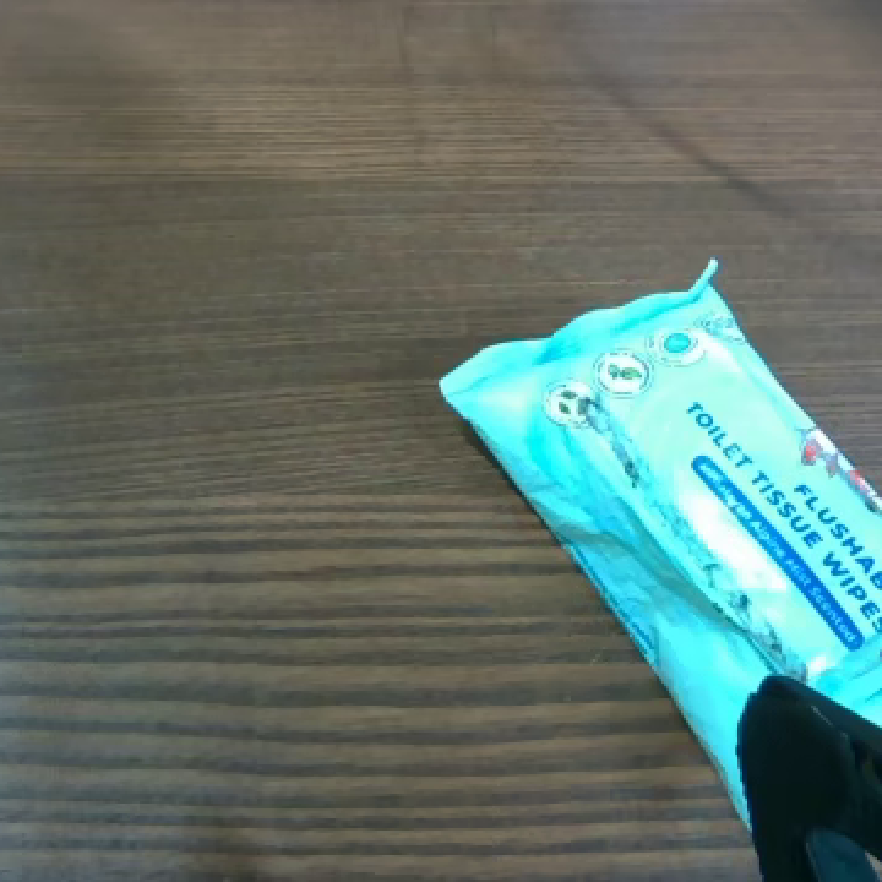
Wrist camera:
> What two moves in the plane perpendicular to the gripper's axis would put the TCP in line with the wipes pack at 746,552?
Right by 9.1 cm and down by 2.6 cm.
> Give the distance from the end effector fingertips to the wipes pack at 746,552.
Approximately 12.1 cm.
